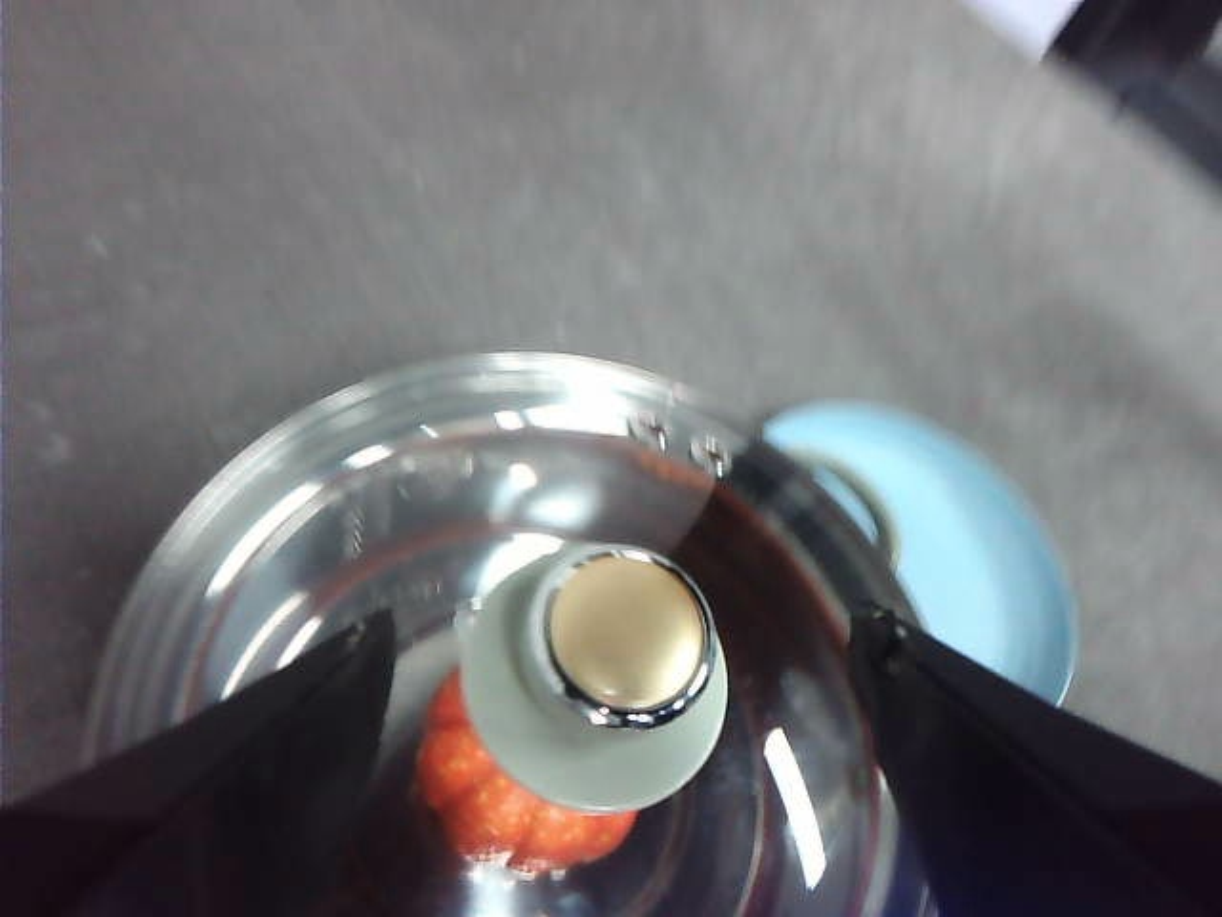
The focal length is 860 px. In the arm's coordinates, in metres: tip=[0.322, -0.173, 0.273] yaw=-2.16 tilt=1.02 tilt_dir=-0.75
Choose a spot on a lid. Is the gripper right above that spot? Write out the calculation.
Lid: at (621, 734)
Where the gripper would land: (535, 796)
Gap right in the picture ≈ 0.018 m
Gap up in the picture ≈ 0.012 m
Picture right, in the arm's axes = (cos(yaw), sin(yaw)) = (cos(-2.16), sin(-2.16)) = (-0.556, -0.831)
Picture up, in the arm's axes = (-sin(yaw), cos(yaw)) = (0.831, -0.556)
Move = gap right × picture right + gap up × picture up = 0.018 × (-0.556, -0.831) + 0.012 × (0.831, -0.556) = (0.000, -0.022) m
New position = tip + move = (0.322, -0.173) + (0.000, -0.022) = (0.322, -0.195) m
Distance to move = √(0.000² + (-0.022)²) = 0.022 m
Lined up (within 0.02 m)? 0.022 ≥ 0.02, so no
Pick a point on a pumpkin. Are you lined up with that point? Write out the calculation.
Pumpkin: at (493, 816)
Where the gripper would land: (535, 796)
Gap right in the picture ≈ -0.003 m
Gap up in the picture ≈ 0.013 m, ignoring height (the point only appears below the landing spot because of the viewpoint)
Picture right, in the arm's axes = (cos(yaw), sin(yaw)) = (cos(-2.16), sin(-2.16)) = (-0.556, -0.831)
Picture up, in the arm's axes = (-sin(yaw), cos(yaw)) = (0.831, -0.556)
Move = gap right × picture right + gap up × picture up = -0.003 × (-0.556, -0.831) + 0.013 × (0.831, -0.556) = (0.012, -0.005) m
New position = tip + move = (0.322, -0.173) + (0.012, -0.005) = (0.334, -0.178) m
Distance to move = √(0.012² + (-0.005)²) = 0.013 m
Lined up (within 0.02 m)? 0.013 < 0.02, so yes
